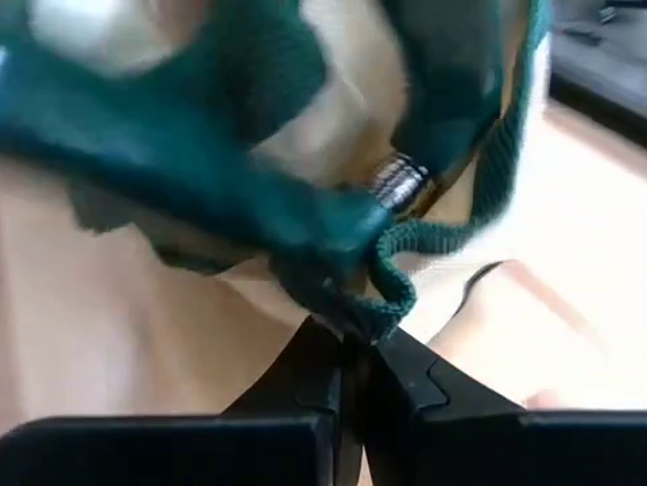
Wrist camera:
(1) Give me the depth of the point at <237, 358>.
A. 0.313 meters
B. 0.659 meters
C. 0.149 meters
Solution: C
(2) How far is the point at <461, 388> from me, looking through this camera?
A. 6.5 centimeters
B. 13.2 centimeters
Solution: A
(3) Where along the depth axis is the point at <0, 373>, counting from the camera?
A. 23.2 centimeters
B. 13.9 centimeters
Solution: B
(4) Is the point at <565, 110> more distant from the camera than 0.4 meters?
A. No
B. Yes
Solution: A
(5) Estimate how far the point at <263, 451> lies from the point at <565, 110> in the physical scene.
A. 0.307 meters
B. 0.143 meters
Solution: A
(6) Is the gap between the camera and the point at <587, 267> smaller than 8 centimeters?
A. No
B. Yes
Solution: A
